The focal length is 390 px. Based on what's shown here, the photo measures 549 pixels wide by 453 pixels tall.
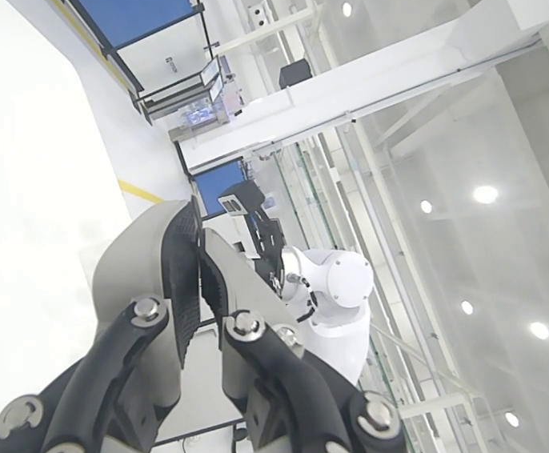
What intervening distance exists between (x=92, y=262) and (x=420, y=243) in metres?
5.17

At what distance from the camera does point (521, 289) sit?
406.8 cm

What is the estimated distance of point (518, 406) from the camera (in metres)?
4.50

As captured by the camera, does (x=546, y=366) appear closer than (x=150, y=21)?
No

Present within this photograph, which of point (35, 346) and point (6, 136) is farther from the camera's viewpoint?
point (6, 136)

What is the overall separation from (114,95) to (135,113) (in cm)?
50.8

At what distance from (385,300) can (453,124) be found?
242.1 cm

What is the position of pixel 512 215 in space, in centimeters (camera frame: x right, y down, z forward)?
(218.3, -10.5, 393.8)

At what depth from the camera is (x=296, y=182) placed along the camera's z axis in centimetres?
542.8

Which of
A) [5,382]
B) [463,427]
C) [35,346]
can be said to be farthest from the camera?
[463,427]

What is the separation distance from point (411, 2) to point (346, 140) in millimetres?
1698

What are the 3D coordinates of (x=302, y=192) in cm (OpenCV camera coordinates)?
(38.6, -49.0, 543.7)

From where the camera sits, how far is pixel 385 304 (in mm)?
5391

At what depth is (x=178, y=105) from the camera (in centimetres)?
377.5

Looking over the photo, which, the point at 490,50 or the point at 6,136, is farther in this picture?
the point at 490,50

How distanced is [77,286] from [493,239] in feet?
14.77

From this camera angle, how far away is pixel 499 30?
3218 mm

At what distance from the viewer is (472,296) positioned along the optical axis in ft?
15.27

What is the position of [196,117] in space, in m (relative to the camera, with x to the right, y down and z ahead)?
(-0.913, -1.286, 4.154)

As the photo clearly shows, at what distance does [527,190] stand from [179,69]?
10.989 feet

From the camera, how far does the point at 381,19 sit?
4.42m

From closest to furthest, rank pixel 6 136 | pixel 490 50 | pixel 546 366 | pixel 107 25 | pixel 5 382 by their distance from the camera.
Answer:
pixel 5 382 → pixel 6 136 → pixel 107 25 → pixel 490 50 → pixel 546 366

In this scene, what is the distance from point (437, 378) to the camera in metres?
5.17
